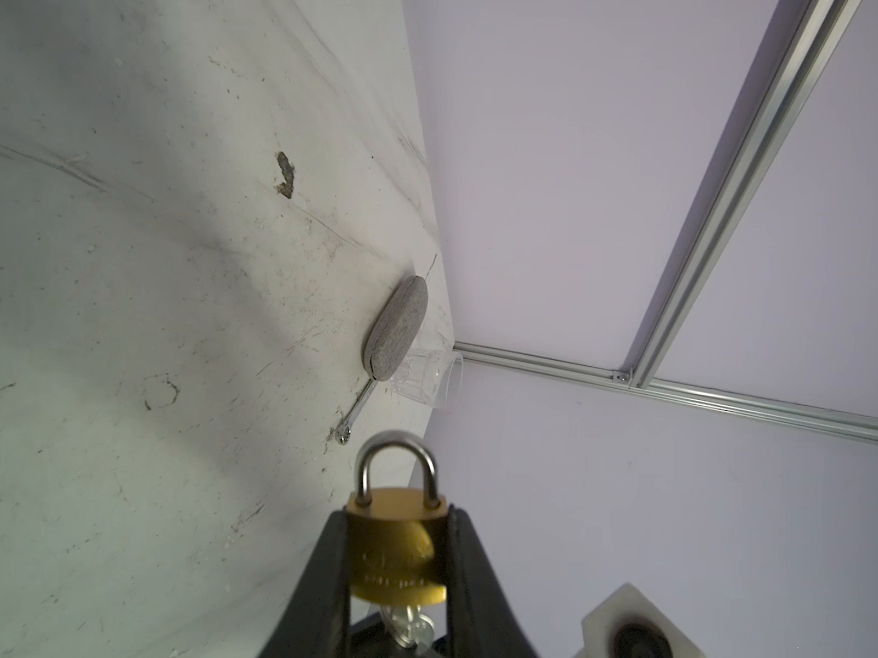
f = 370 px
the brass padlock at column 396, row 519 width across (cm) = 2.3
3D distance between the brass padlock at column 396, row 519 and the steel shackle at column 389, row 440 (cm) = 1.9
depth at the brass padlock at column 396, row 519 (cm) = 8.5
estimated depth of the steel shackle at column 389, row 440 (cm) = 9.9
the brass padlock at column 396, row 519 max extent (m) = 0.037
